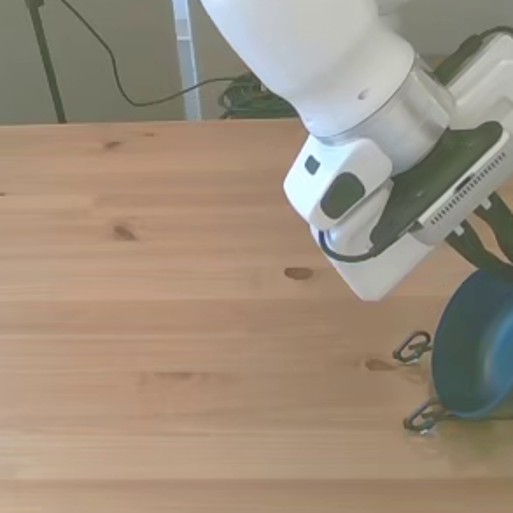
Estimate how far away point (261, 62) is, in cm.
41.8
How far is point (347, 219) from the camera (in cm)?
46.4
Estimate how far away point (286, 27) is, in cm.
39.6
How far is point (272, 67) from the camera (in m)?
0.42
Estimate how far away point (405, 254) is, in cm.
49.5
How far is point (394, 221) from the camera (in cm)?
48.4
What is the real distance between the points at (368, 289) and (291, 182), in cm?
9.5
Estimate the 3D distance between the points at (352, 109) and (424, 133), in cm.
5.1
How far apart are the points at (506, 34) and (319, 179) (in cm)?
16.5
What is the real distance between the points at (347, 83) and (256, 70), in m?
0.06
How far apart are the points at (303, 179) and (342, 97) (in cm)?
7.8
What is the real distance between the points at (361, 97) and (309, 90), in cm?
3.2
